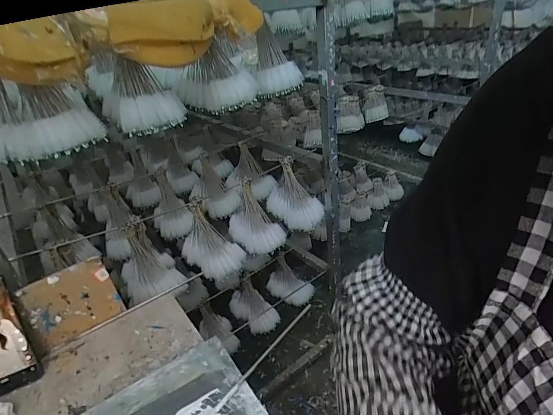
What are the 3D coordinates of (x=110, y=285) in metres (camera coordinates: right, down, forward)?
(-0.268, 0.127, 0.591)

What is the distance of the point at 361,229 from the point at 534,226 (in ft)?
5.54

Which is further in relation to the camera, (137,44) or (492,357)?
(137,44)

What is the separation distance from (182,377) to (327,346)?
83.7 cm

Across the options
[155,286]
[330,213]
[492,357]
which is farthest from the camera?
[330,213]

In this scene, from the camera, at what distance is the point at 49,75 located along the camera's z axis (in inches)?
19.59

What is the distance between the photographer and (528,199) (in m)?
0.18

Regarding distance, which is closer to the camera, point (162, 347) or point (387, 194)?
point (162, 347)

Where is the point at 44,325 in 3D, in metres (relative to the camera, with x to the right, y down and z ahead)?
(-0.345, 0.176, 0.549)

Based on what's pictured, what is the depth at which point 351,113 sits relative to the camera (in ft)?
4.47

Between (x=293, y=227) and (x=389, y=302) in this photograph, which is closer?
(x=389, y=302)

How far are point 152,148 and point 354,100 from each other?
2.622 ft

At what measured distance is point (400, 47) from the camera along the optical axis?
2.05 metres

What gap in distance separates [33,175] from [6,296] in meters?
0.64

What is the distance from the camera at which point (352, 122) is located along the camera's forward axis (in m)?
1.36

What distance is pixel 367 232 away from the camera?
182.3cm

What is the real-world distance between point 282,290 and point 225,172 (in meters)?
0.49

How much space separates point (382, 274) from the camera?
13.14 inches

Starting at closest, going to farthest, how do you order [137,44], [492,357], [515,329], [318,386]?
[515,329] → [492,357] → [137,44] → [318,386]

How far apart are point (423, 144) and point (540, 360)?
2191 mm

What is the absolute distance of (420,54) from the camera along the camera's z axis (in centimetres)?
196.6

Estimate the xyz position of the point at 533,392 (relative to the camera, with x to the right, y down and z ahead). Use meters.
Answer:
(0.149, 0.107, 0.194)

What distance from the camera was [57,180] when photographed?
1.28 m
